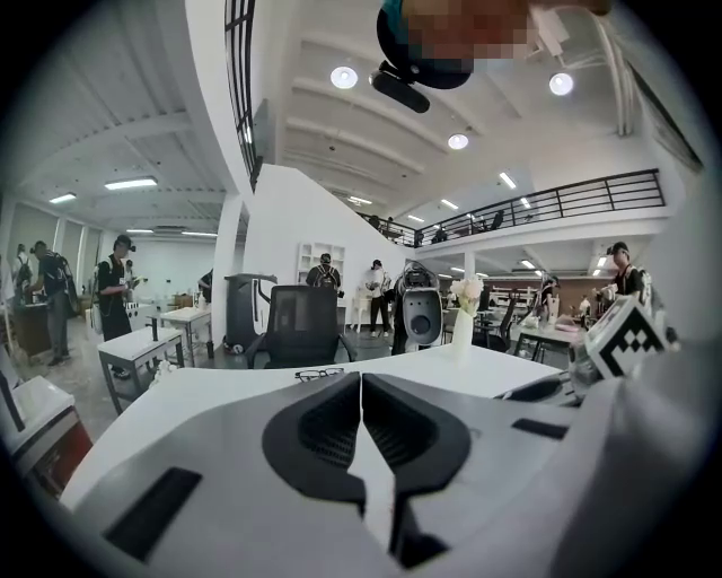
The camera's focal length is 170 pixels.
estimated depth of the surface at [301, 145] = 5.31 m
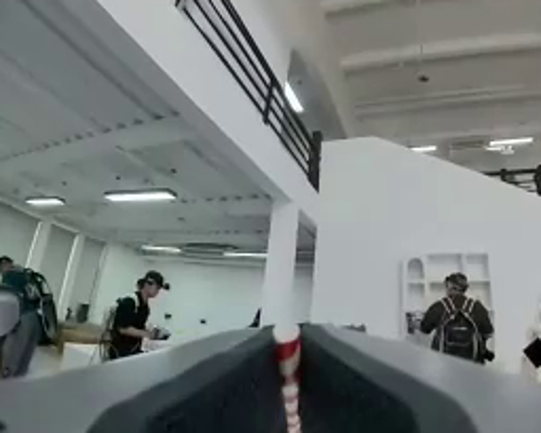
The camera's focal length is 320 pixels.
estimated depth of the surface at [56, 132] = 3.28 m
